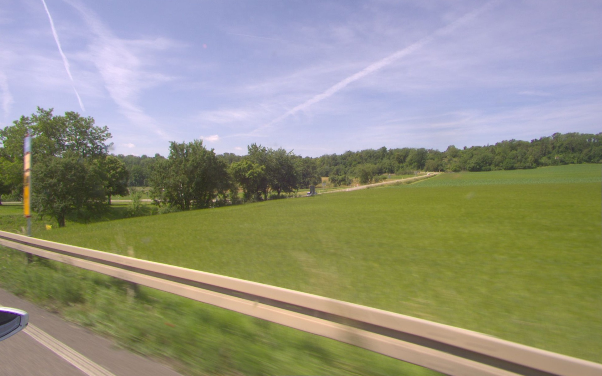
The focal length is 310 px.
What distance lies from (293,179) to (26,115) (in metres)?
45.2

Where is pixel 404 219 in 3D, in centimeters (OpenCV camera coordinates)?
(752, 182, 2244)

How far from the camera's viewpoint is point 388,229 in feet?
58.7

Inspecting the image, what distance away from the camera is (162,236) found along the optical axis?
1889 cm

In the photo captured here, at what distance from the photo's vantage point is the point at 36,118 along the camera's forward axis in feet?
164

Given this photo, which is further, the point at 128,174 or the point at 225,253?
the point at 128,174

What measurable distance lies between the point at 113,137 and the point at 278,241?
178 feet

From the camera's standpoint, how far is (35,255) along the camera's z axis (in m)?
6.55

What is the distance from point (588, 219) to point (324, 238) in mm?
17057

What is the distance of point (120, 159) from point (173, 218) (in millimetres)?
57548

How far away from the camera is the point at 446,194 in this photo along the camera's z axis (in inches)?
2060

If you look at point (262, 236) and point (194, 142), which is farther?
point (194, 142)

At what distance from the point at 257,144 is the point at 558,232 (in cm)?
4843

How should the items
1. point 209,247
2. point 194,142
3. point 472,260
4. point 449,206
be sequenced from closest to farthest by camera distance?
point 472,260
point 209,247
point 449,206
point 194,142

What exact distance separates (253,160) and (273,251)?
43738 millimetres

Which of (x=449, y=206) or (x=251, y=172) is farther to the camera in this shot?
(x=251, y=172)

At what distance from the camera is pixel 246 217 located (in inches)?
1145

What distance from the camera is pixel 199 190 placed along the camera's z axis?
4365 centimetres

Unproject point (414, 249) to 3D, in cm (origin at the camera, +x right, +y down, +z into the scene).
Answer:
(470, 222, 1280)

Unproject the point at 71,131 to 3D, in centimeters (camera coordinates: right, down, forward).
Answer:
(-4161, -1086, 5559)

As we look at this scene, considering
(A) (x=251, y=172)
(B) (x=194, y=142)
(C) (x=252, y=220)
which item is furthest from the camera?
(A) (x=251, y=172)

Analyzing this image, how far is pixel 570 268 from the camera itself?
974 centimetres

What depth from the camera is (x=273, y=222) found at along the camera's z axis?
952 inches
